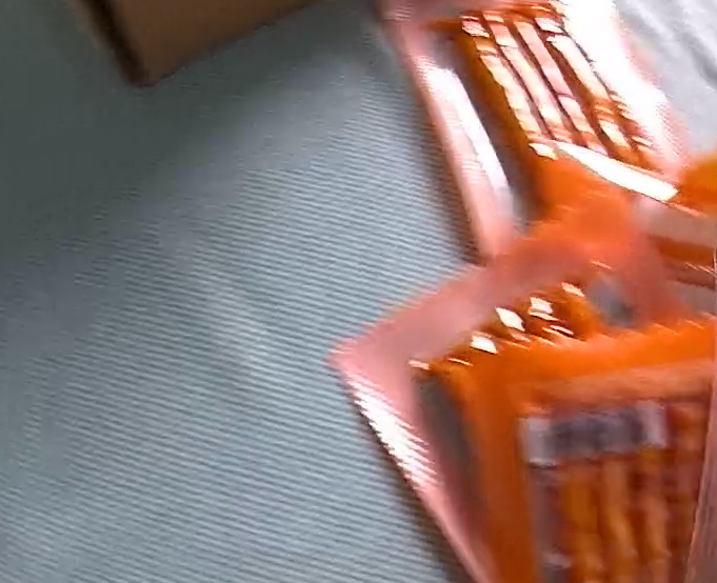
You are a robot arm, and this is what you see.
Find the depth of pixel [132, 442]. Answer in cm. Approximately 12.5 cm.
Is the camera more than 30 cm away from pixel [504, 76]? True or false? False.
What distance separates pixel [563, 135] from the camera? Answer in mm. Approximately 148 mm.
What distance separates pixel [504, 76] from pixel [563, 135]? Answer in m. Approximately 0.022 m.
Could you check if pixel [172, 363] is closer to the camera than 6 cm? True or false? False.
